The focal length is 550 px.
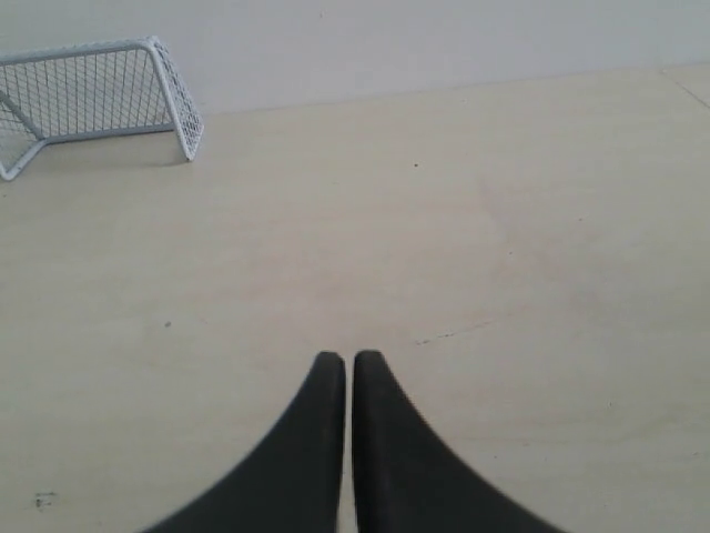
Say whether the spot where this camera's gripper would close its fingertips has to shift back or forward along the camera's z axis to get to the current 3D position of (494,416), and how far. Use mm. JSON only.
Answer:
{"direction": "forward", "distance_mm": 185}

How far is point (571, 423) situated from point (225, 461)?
188mm

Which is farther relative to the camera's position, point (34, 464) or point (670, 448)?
point (34, 464)

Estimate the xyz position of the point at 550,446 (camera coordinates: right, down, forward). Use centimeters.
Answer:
(10.3, 10.6, 28.8)

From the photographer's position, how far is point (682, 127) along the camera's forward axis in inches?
21.70

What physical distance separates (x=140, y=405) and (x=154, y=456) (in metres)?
0.040

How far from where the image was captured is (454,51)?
2.158 feet

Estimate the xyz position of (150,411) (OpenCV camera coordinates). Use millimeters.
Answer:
(-122, 101, 331)

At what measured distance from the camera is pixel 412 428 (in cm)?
8.5

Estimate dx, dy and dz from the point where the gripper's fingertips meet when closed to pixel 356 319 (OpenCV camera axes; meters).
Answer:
(0.003, 0.020, 0.256)

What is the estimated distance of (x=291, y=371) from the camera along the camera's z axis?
1.132 feet

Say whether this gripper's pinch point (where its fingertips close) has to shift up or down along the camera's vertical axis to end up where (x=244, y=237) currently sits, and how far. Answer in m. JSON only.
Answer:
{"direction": "up", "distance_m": 0.038}

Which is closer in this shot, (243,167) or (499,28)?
(243,167)

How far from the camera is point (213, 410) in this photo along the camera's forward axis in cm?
32.7

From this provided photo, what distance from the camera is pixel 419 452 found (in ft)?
0.256

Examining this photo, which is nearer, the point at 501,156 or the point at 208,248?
the point at 208,248

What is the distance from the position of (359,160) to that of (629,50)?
1.234ft

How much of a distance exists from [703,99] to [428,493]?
674 millimetres

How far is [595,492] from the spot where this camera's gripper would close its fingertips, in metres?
0.207

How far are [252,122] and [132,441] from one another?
0.437 meters

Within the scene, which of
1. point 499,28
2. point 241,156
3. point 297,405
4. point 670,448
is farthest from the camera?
point 499,28

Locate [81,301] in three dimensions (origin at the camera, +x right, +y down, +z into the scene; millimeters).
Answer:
(-207, 44, 421)

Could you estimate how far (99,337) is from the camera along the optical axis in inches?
15.25

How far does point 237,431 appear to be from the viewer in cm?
31.4

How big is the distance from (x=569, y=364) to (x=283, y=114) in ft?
1.541

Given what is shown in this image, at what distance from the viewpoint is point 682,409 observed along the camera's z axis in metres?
0.297

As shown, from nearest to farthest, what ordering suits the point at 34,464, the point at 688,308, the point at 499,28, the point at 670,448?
the point at 670,448, the point at 34,464, the point at 688,308, the point at 499,28
